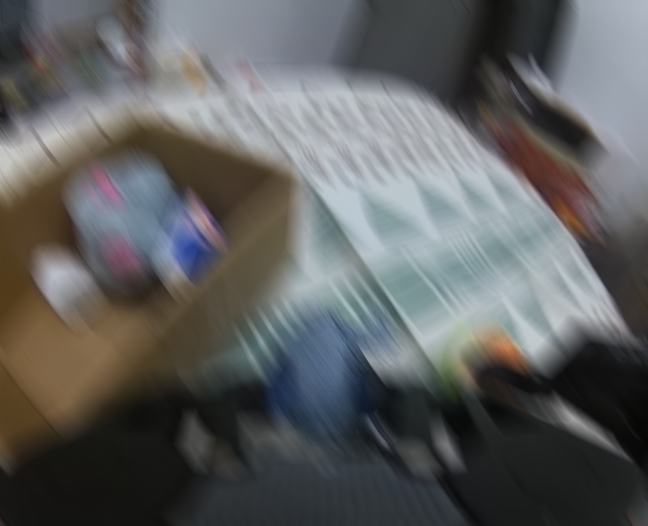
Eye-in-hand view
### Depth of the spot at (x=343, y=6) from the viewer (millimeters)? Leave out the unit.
1183

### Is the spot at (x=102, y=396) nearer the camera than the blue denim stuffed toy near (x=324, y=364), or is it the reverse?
spot at (x=102, y=396)

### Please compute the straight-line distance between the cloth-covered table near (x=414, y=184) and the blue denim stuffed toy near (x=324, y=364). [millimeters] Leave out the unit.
306

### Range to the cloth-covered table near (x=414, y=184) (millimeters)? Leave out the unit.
382

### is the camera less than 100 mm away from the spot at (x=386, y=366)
No

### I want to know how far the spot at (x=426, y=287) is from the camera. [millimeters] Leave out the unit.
267

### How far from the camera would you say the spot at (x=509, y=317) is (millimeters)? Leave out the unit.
274

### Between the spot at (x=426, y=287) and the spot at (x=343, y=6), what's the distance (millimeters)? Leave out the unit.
1504

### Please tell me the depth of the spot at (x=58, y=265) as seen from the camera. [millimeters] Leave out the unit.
173

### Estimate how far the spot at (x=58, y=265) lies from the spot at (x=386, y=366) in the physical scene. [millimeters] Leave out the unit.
240

